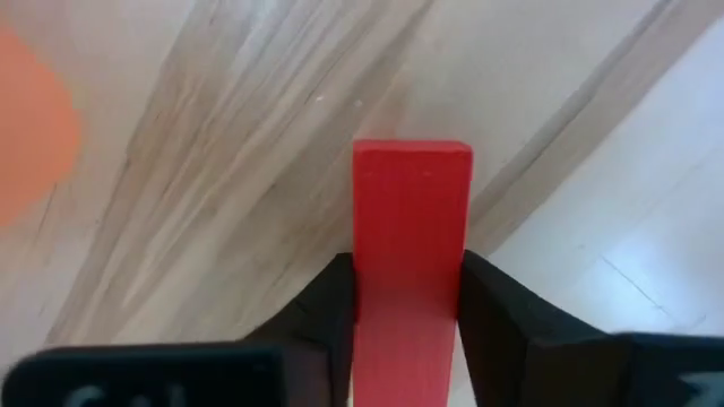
(1) I want to know how far the red block @ 410,249 is from the camera.
Solution: 9.3 cm
(2) For this image, determine the depth of point 502,357.
Solution: 7.0 cm
(3) Between point 320,327 and point 594,65, which is nearer the lens?
Solution: Point 320,327
(4) What's the distance from my viewpoint to point 395,80?
Solution: 9.5 cm
(5) depth check: point 277,283 vs point 407,163, which is farther
Solution: Point 277,283
(6) Let me know the depth of point 57,209.
Solution: 10.5 cm
(7) What's the straight distance from point 594,65 over to the red block @ 410,249?
Solution: 6.7 cm
